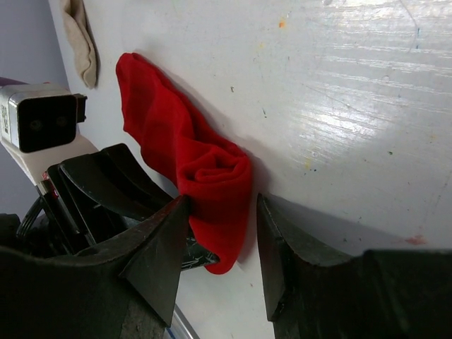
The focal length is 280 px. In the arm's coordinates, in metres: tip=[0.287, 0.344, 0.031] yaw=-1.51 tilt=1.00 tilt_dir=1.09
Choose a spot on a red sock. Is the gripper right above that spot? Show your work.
Red sock: pixel (209, 169)
Where the gripper would land: (221, 202)
Offset right in the picture ≈ -0.007 m
Offset up in the picture ≈ 0.017 m
Picture right, in the arm's axes = (cos(yaw), sin(yaw)) = (cos(-1.51), sin(-1.51)) = (0.061, -0.998)
Picture up, in the arm's axes = (-sin(yaw), cos(yaw)) = (0.998, 0.061)
Move = offset right × picture right + offset up × picture up = -0.007 × (0.061, -0.998) + 0.017 × (0.998, 0.061) = (0.017, 0.008) m
Goal = tip + move = (0.287, 0.344) + (0.017, 0.008) = (0.304, 0.352) m
Length of the move = √(0.017² + 0.008²) = 0.019 m
Lined up (within 0.02 m)? 0.019 < 0.02, so yes
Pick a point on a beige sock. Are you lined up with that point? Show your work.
Beige sock: pixel (74, 17)
Where the gripper would land: (221, 202)
Offset right in the picture ≈ -0.289 m
Offset up in the picture ≈ 0.108 m
Picture right, in the arm's axes = (cos(yaw), sin(yaw)) = (cos(-1.51), sin(-1.51)) = (0.061, -0.998)
Picture up, in the arm's axes = (-sin(yaw), cos(yaw)) = (0.998, 0.061)
Move = offset right × picture right + offset up × picture up = -0.289 × (0.061, -0.998) + 0.108 × (0.998, 0.061) = (0.090, 0.295) m
Goal = tip + move = (0.287, 0.344) + (0.090, 0.295) = (0.377, 0.639) m
Length of the move = √(0.090² + 0.295²) = 0.308 m
Lined up (within 0.02 m)? 0.308 ≥ 0.02, so no
